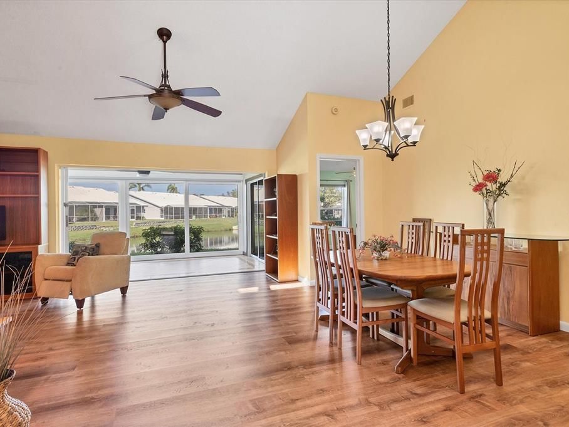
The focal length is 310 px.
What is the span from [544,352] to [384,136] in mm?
2409

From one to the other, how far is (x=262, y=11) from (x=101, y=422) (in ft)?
14.2

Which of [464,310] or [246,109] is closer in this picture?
[464,310]

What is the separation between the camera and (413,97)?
5196mm

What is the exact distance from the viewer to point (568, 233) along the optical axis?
127 inches

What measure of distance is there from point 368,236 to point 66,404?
4.72m

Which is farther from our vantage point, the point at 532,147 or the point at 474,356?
the point at 532,147

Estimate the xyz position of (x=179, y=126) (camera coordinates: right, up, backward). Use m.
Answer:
(-1.87, 1.54, -5.58)

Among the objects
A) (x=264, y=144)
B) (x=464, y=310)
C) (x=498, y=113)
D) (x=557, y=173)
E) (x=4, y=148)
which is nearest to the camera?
(x=464, y=310)

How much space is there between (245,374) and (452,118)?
170 inches

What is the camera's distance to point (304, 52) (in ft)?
14.9

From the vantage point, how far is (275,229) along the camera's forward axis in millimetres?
6340

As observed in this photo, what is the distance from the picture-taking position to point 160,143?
5.89 metres

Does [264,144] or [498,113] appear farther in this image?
[264,144]

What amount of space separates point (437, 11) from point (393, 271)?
12.8ft

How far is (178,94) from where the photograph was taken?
11.3ft

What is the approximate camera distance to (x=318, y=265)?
11.0ft

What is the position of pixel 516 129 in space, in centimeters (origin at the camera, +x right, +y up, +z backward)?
(274, 99, -370)

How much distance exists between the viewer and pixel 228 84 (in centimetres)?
490

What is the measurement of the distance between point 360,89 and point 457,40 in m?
1.52

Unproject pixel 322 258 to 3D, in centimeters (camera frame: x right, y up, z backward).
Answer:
(39, -46, -322)

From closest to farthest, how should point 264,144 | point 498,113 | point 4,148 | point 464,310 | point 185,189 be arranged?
point 464,310, point 498,113, point 4,148, point 264,144, point 185,189

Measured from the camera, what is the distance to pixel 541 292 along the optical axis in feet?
10.5
